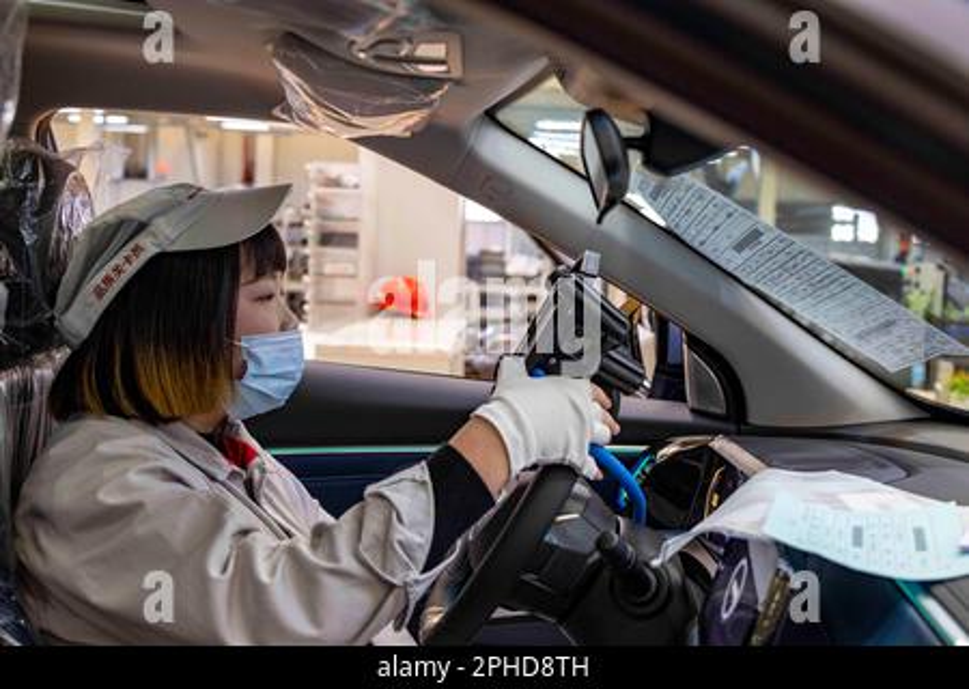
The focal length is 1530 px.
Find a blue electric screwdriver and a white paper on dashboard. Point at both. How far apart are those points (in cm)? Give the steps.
Blue electric screwdriver: at (588, 352), depth ≈ 155.9 cm
White paper on dashboard: at (806, 491), depth ≈ 153.5 cm
Gap across the image ≈ 25.8 cm
Depth gap = 155.9 - 153.5 = 2.4 cm
Straight-line distance = √(gap across the image² + depth gap²) = √(25.8² + 2.4²) = 25.9 cm
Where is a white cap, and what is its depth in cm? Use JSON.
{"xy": [153, 237], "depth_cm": 160.4}
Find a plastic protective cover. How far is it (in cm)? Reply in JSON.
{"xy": [349, 93], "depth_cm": 205.1}
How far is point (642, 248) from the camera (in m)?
2.344
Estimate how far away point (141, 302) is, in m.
1.605
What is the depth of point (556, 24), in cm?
111.4
